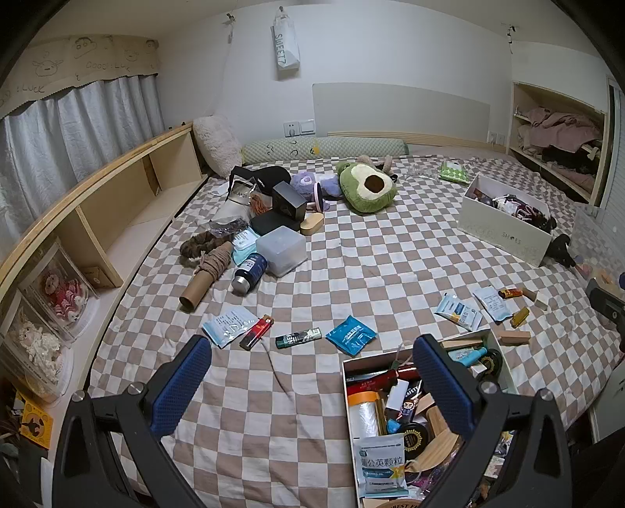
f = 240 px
Can you tell how much farther the camera is from the spot at pixel (289, 106) than from the spot at pixel (431, 209) (millimeters)?
Answer: 363 millimeters.
Could you check which is nearer to the camera, the spot at pixel (191, 155) or the spot at pixel (134, 350)?
Answer: The spot at pixel (134, 350).
How far is the spot at pixel (191, 155) away from the spot at pixel (372, 141) (millimeters)?
Answer: 925 millimeters.
Determine whether the spot at pixel (439, 290) is positioned at a distance of less than 800 millimeters from the camera.
Answer: Yes.
What is the depth value of the spot at pixel (408, 385) (millimeters)?
Answer: 293 millimeters.
Guess how far the spot at pixel (372, 141) is from the lens. (Unit: millimeters)
Answer: 1136 millimeters.
What's the spatial distance between the spot at pixel (431, 209) and the spot at pixel (408, 385) (millimeters)?
Answer: 631 millimeters.
